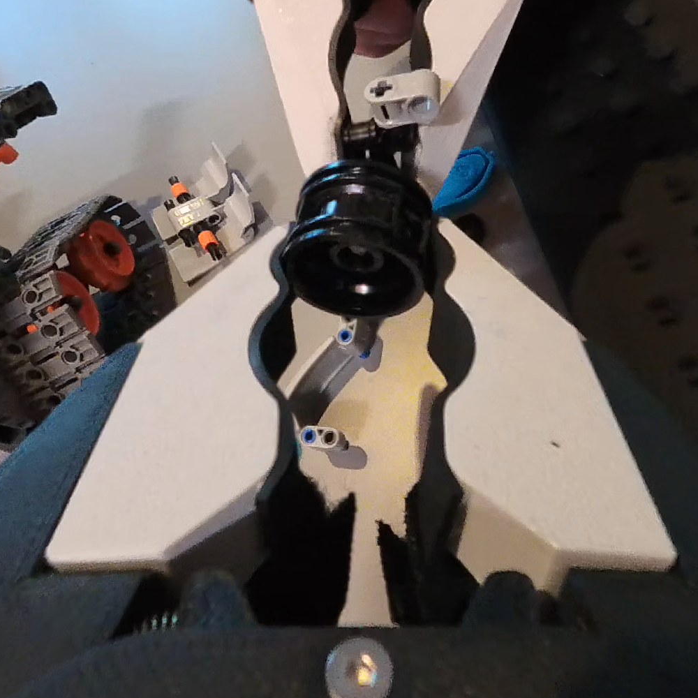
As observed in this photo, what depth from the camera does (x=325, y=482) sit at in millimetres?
230

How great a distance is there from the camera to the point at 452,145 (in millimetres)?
129

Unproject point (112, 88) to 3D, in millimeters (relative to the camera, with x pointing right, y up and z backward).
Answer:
(-155, 174, -357)

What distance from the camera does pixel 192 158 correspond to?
312 mm

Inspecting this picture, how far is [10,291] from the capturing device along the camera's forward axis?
209 millimetres

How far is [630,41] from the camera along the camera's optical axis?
0.729 ft

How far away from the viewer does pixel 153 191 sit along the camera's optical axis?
12.37 inches

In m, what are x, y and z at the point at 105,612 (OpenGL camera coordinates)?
(-0.024, -0.026, -0.062)

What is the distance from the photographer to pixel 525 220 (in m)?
0.234

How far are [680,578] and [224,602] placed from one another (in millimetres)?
48

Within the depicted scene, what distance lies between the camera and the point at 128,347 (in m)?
0.095

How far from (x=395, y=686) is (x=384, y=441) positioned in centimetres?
17.5

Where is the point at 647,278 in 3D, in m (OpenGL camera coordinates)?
(0.106, 0.026, -0.193)

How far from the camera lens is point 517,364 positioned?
8.8cm
